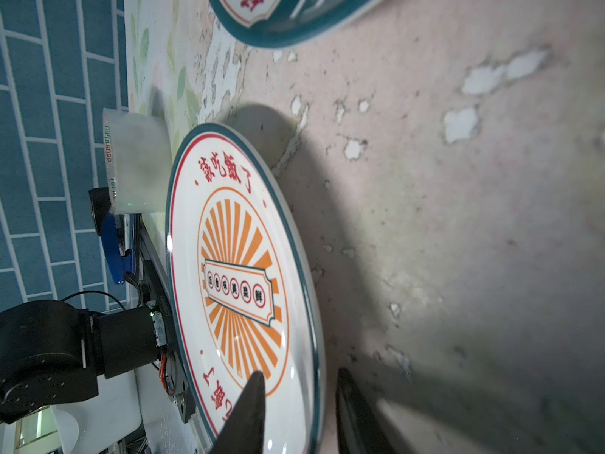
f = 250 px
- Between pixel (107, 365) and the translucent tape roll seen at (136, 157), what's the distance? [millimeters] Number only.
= 194
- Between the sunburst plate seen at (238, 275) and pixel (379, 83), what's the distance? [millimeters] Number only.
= 111
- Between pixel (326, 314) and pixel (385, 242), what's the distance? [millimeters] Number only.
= 38
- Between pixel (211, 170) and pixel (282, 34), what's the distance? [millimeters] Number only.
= 85
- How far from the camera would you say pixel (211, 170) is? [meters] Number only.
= 0.147
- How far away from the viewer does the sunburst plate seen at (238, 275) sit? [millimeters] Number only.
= 144
